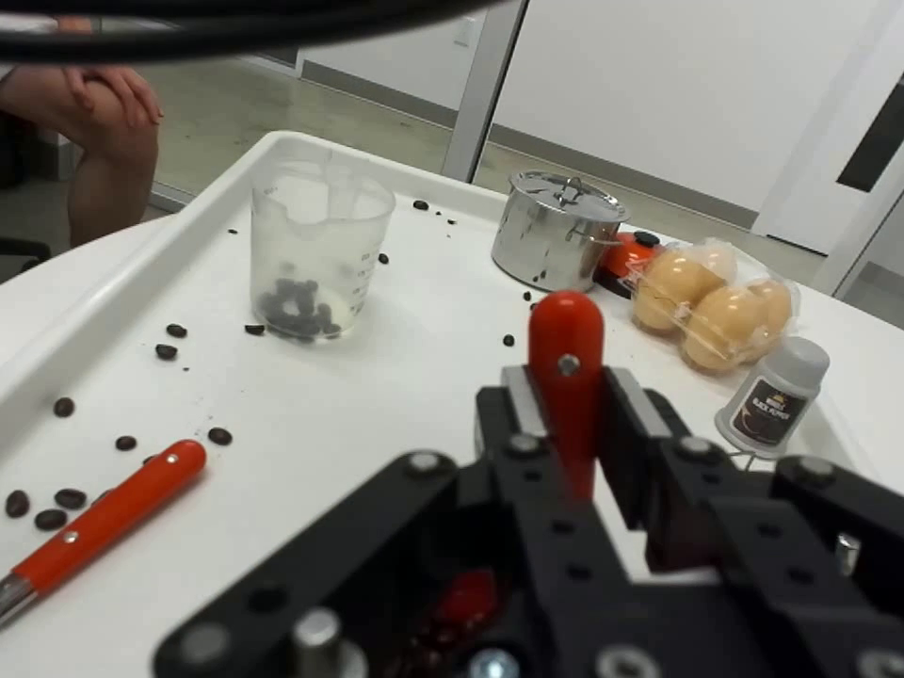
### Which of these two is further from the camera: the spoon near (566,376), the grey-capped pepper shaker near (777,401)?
The grey-capped pepper shaker is deeper.

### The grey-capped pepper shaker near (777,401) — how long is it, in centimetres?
Probably 7.7 cm.

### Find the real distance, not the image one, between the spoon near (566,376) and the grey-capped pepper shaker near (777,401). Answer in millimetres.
About 302 mm, straight-line.

